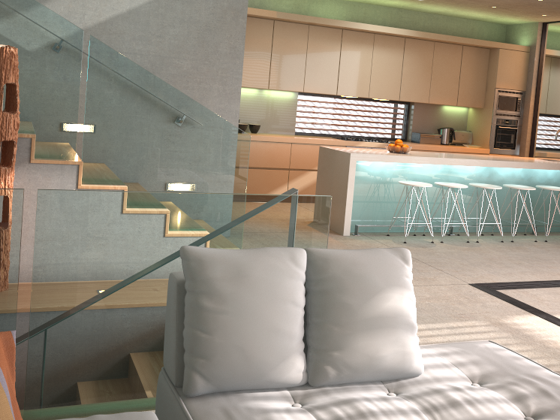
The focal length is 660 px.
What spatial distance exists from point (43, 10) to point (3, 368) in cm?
363

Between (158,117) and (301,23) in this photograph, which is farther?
(301,23)

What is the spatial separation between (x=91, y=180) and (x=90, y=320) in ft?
7.07

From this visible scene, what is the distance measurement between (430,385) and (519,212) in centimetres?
622

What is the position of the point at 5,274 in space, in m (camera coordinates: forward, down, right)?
(2.74, 0.25, -1.10)

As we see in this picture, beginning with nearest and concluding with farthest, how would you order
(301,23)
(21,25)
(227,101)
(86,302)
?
1. (86,302)
2. (21,25)
3. (227,101)
4. (301,23)

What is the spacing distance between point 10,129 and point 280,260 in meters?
2.67

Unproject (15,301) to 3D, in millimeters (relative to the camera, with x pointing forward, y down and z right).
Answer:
(2778, 366, -1072)

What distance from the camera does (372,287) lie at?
8.43 feet

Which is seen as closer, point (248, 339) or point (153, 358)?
point (248, 339)

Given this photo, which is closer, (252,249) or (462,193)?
(252,249)

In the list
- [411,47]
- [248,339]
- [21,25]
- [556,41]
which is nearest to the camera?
[248,339]

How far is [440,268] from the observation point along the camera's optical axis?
612 centimetres

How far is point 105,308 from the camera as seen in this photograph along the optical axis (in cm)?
292

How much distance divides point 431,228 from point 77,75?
4669 millimetres

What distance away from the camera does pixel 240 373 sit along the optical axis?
2.36 m

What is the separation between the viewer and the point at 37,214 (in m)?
2.74

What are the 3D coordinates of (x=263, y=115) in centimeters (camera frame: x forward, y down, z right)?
(945, -136, -24)

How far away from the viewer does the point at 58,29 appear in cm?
458

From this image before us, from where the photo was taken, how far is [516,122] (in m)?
10.4

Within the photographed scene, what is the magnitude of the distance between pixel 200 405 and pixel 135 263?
0.84 metres

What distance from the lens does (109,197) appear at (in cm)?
283

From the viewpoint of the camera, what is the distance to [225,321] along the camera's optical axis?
2.33 meters
